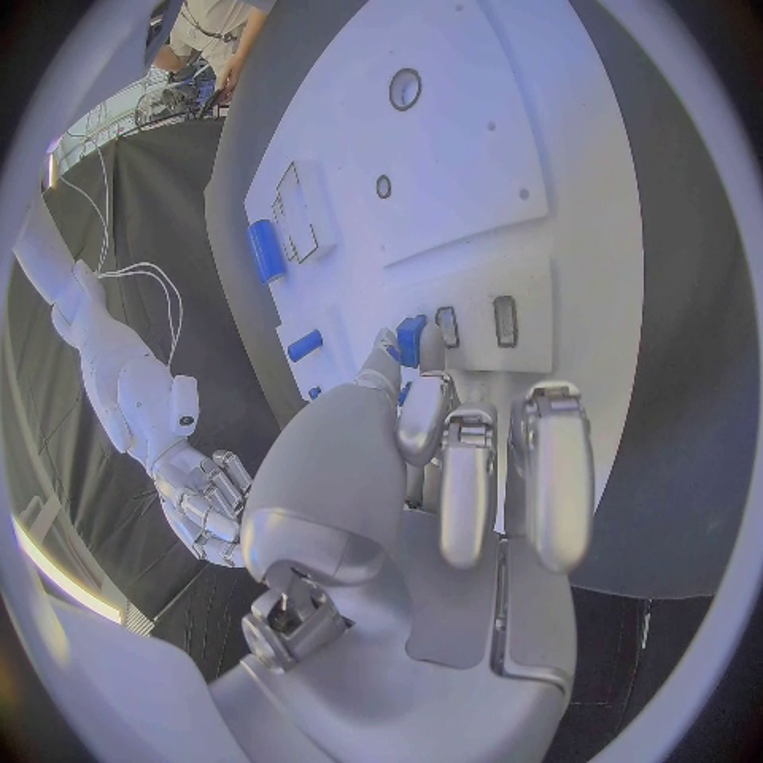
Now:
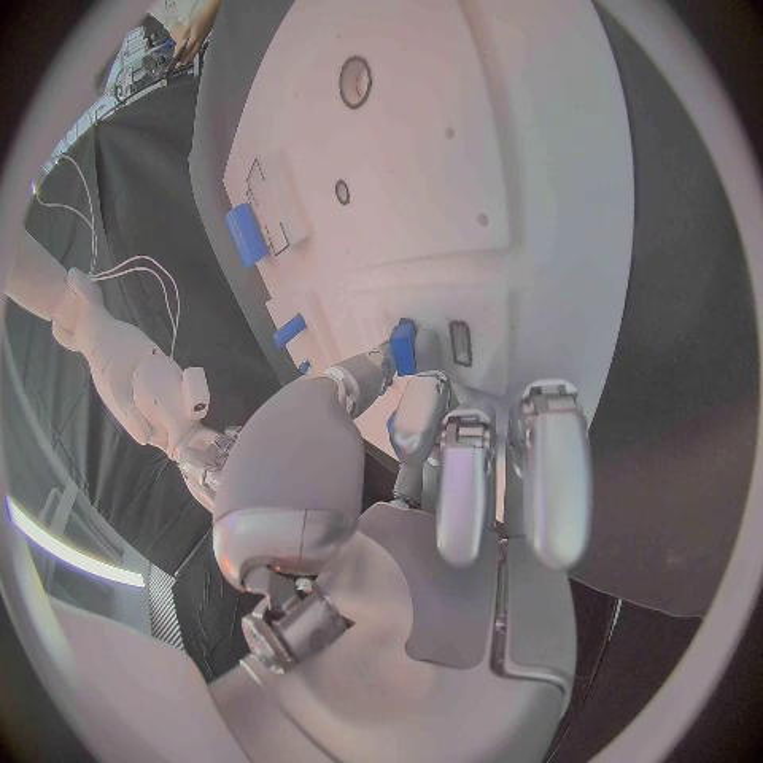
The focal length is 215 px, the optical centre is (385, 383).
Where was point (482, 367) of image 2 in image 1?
[527, 346]
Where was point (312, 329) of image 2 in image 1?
[328, 346]
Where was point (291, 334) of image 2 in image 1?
[305, 350]
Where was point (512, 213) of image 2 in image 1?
[546, 189]
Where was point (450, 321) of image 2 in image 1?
[495, 299]
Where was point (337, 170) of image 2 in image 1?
[379, 167]
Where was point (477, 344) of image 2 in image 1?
[522, 319]
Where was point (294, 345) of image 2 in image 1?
[305, 369]
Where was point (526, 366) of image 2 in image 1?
[568, 337]
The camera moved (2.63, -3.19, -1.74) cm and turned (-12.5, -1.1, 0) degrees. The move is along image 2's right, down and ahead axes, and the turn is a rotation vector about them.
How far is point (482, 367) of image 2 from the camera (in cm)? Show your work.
In image 1: (527, 346)
Lens distortion: too large to triangulate
Estimated depth ≈ 11.4 cm
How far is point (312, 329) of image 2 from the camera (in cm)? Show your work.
In image 1: (328, 346)
Lens distortion: too large to triangulate
Estimated depth ≈ 23.3 cm
